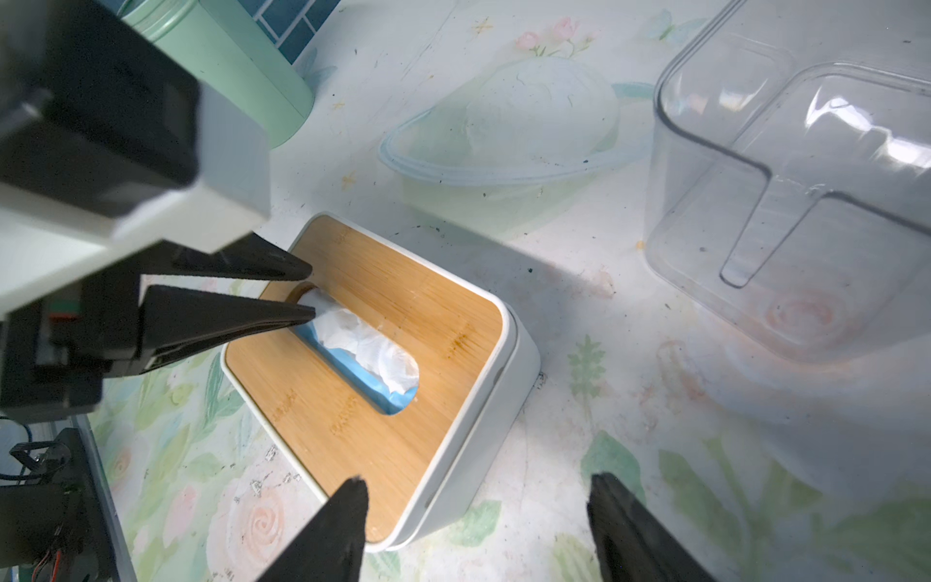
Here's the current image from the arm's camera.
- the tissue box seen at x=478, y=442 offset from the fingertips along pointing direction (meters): 0.056
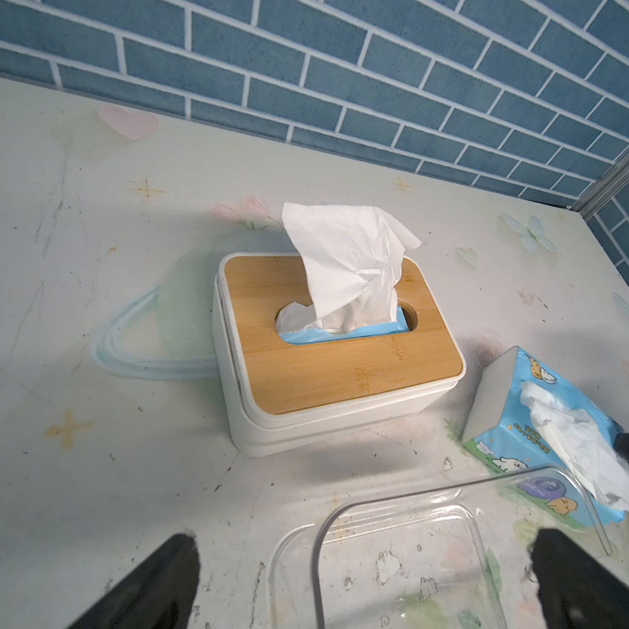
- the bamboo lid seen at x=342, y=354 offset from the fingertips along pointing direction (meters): 0.150
